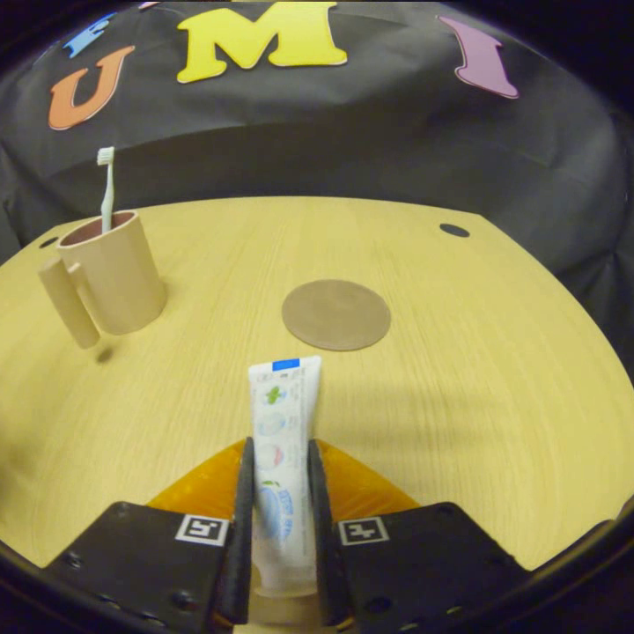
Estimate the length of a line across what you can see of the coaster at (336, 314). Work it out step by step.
Physical span: about 9.4 cm
Edges: (281, 311), (391, 318)
Apparent span = sqrt((391 - 281)^2 + (318 - 311)^2) = 110 px
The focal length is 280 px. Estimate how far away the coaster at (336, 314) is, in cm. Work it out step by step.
Distance from the camera = focal length * physical span / apparent span = 280 * 9.4 / 110 = 23.9 cm
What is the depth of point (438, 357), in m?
0.192
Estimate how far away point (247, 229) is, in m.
0.388
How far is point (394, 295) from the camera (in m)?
0.253
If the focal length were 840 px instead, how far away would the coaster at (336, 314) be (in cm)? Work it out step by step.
Distance from the camera = focal length * physical span / apparent span = 840 * 9.4 / 110 = 71.8 cm
